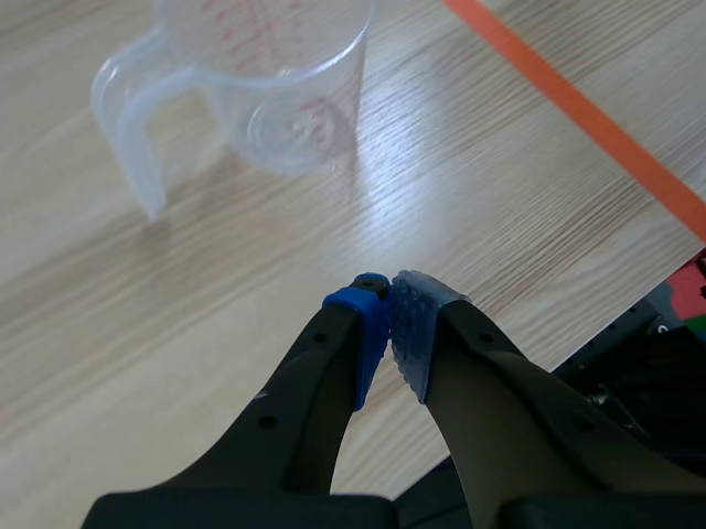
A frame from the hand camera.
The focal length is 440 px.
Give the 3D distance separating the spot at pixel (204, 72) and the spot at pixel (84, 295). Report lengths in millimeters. 138 millimeters.
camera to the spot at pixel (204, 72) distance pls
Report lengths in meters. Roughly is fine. 0.17 meters.
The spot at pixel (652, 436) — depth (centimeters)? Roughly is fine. 33 centimeters.
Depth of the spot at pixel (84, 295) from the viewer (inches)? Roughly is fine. 9 inches.
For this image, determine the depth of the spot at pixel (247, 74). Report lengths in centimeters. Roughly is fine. 28 centimeters.
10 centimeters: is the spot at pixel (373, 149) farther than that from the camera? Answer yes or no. Yes.
